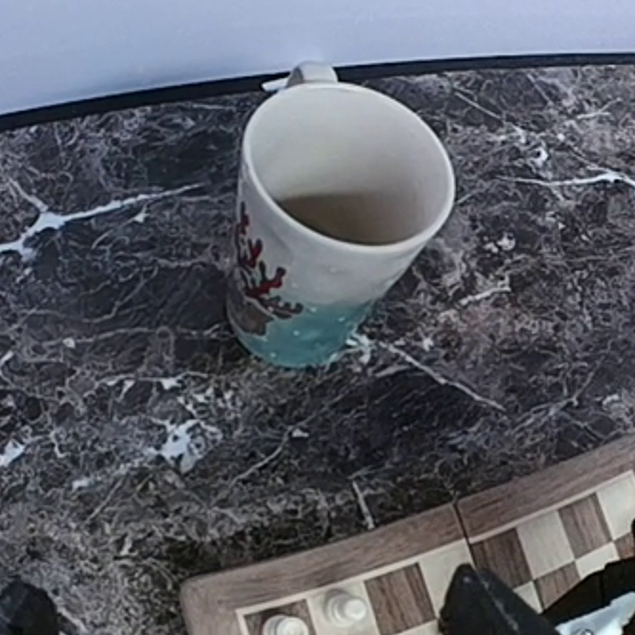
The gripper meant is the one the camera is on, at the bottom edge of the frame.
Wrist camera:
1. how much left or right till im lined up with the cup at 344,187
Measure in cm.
5.0 centimetres to the right to line up with the cup at 344,187.
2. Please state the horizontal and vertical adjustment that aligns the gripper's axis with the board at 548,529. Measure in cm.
Aligning the claw with the board at 548,529 in the gripper's own frame takes 16.2 centimetres to the right and 16.5 centimetres down.
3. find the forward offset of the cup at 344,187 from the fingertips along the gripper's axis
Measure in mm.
Around 254 millimetres to go.
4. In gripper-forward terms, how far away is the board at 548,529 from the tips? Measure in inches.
About 6.3 inches along the axis.
